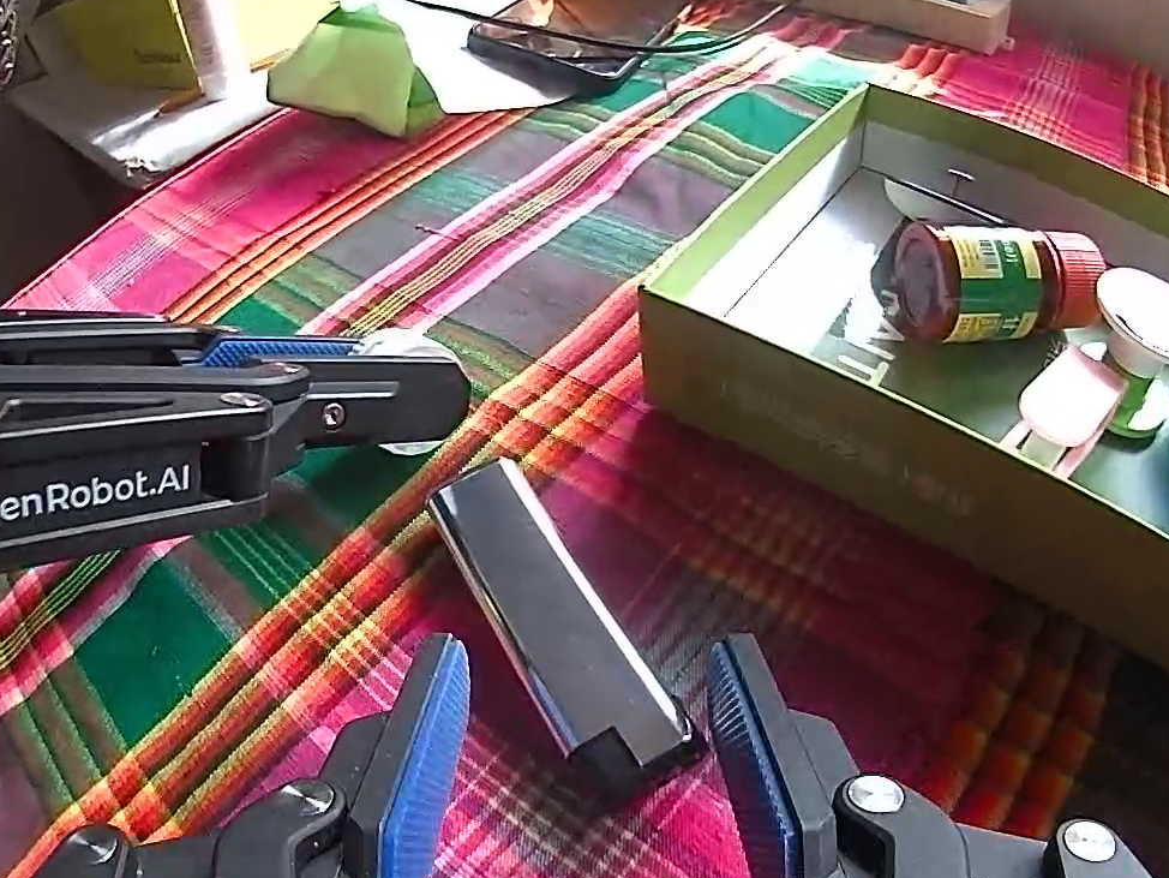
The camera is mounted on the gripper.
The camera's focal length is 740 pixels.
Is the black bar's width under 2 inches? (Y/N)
Y

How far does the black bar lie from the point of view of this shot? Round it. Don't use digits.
Five inches

